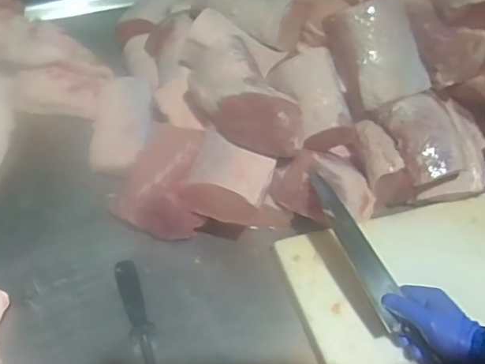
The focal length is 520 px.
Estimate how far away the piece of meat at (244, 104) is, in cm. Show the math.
Edges: (200, 48), (292, 156)
Actual span ≈ 20.4 cm
Apparent span = √((292 - 200)² + (156 - 48)²) = 142 px
Depth = focal length × actual span / apparent span = 520 × 20.4 / 142 = 74.7 cm
